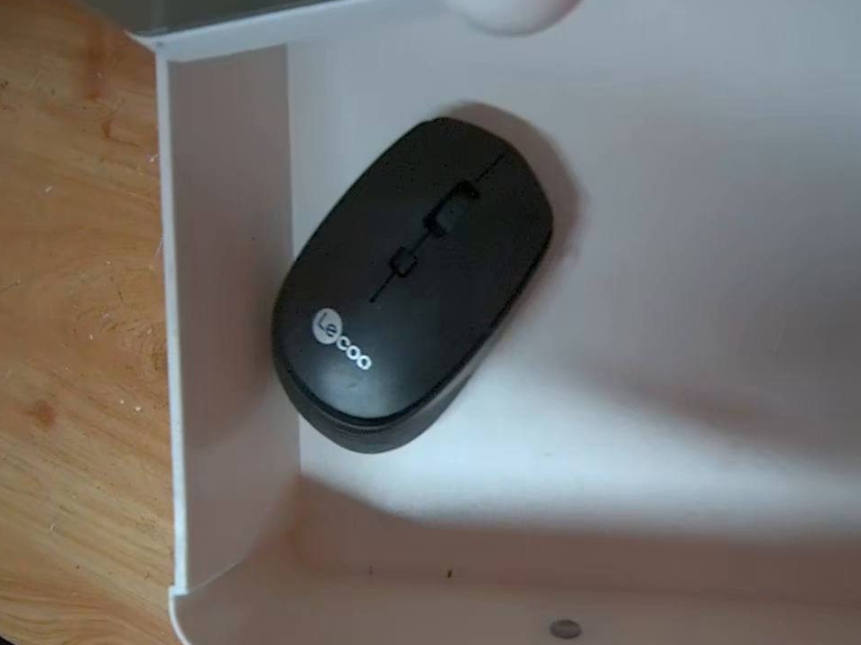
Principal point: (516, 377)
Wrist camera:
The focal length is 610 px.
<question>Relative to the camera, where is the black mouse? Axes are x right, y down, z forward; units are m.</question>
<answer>-0.027, -0.020, 0.165</answer>
